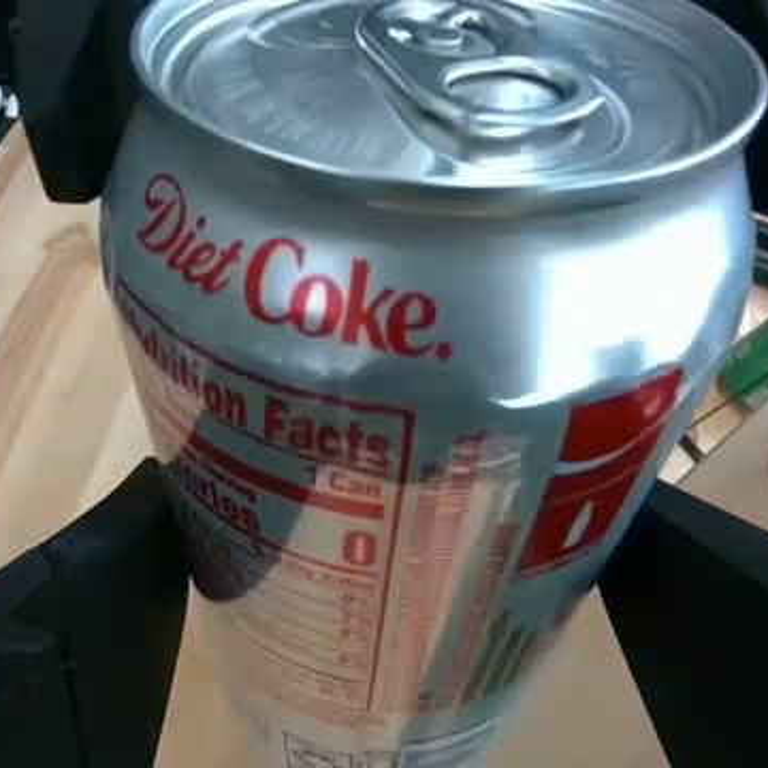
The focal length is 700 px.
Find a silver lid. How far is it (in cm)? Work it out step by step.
Location: (466, 94)
Edge pixels: (154, 94), (766, 94)
Size in the image = 766 - 154 = 612 px
Actual size ≈ 5.1 cm
Distance from the camera = focal length × actual size / size in the image = 700 × 5.1 / 612 = 5.8 cm
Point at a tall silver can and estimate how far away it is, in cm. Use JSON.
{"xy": [427, 212], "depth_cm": 5.2}
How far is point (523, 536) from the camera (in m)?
0.066
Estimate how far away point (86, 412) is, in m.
0.385
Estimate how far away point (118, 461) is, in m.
0.375
